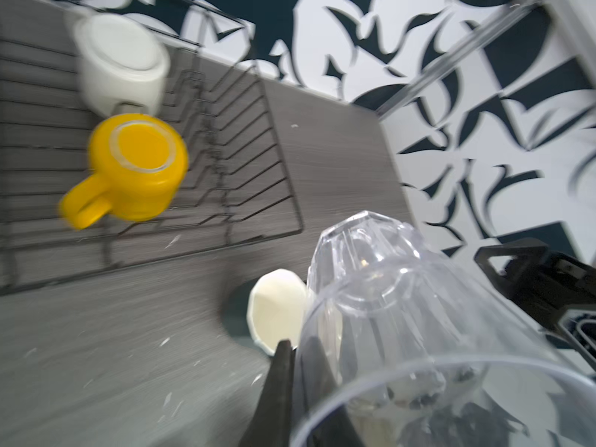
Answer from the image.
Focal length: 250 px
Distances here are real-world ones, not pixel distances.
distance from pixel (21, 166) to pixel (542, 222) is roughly 38 in
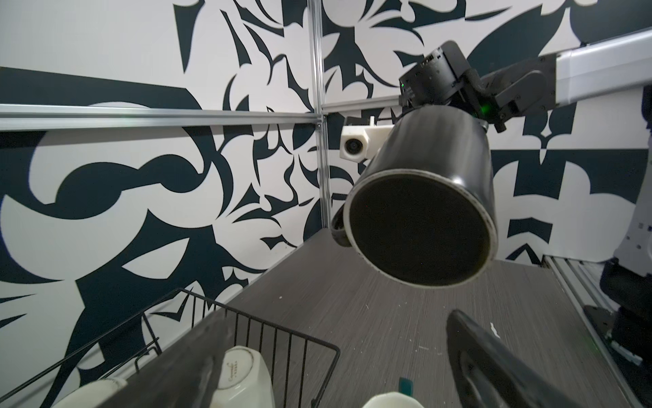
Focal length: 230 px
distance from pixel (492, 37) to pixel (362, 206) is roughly 30 in
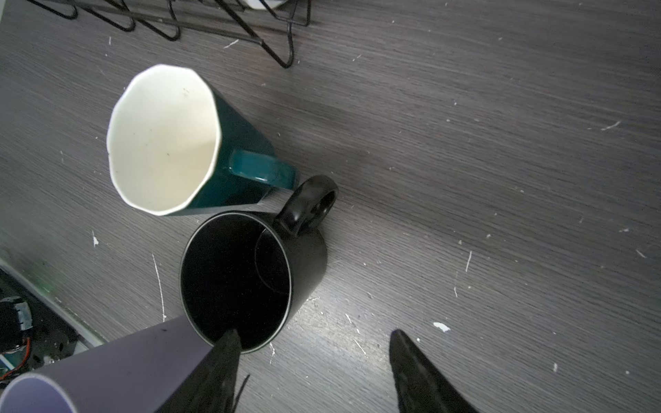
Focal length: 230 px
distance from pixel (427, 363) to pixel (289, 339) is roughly 7 in
